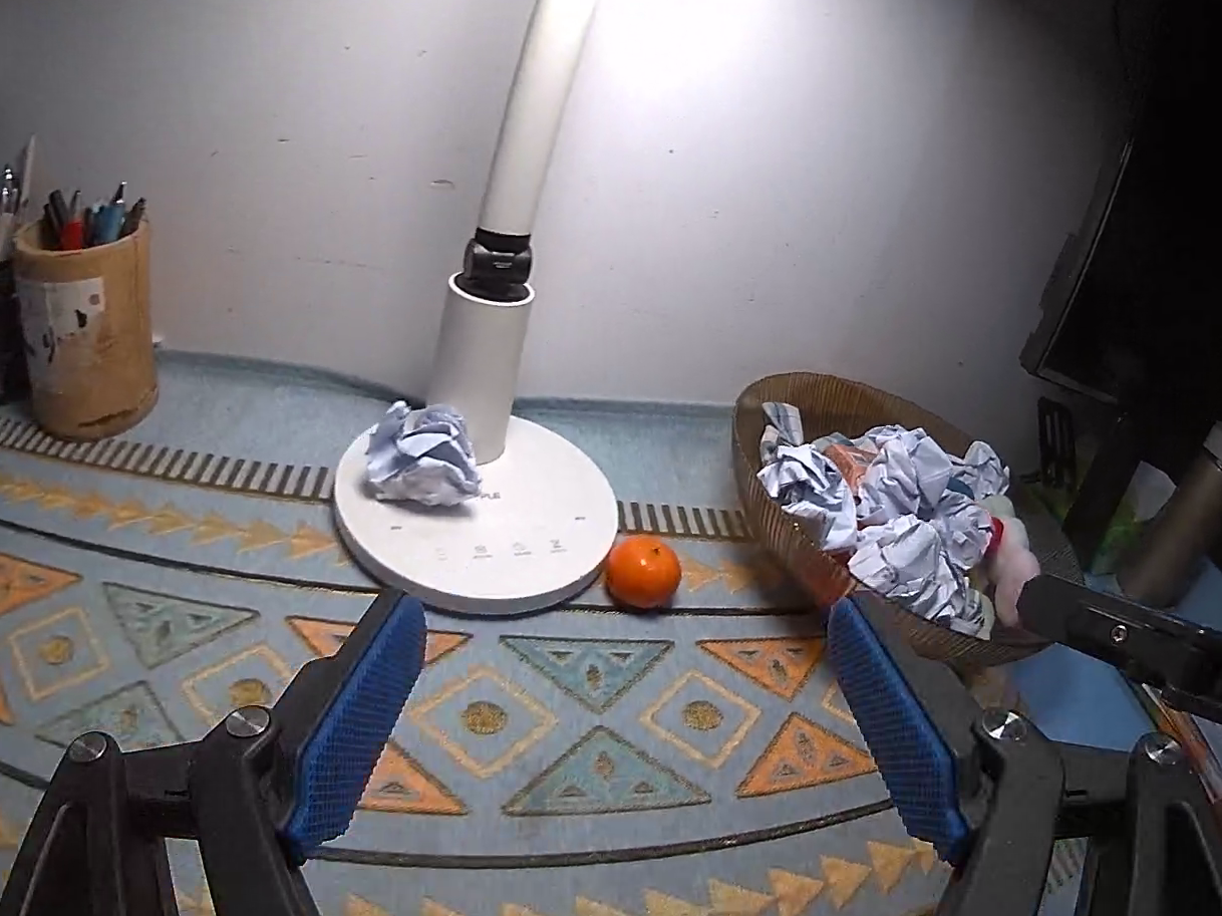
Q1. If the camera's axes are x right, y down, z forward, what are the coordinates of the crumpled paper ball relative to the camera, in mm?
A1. (-95, 12, 282)

